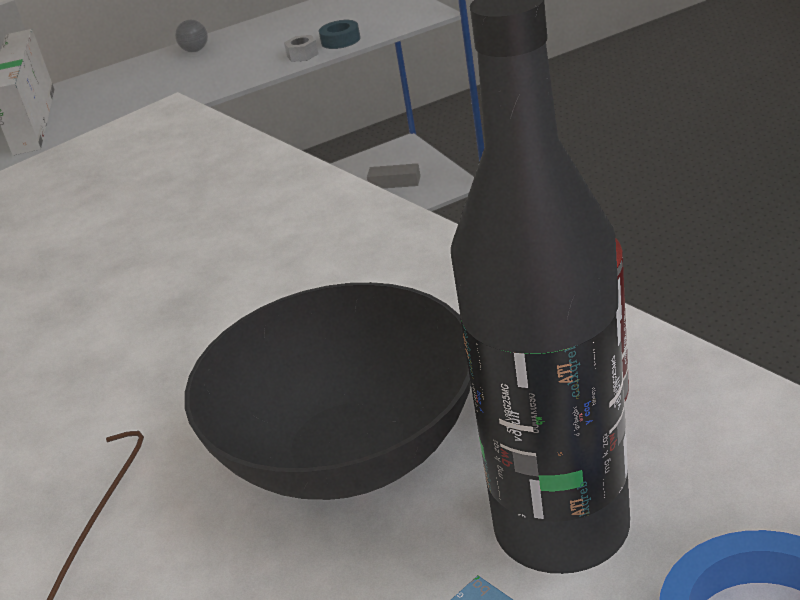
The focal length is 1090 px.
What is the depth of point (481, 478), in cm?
64.6
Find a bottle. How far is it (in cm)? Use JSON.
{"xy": [540, 315], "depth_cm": 48.1}
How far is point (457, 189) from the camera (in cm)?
165.0
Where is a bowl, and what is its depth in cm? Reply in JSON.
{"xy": [331, 389], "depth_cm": 72.4}
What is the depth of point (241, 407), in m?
0.696
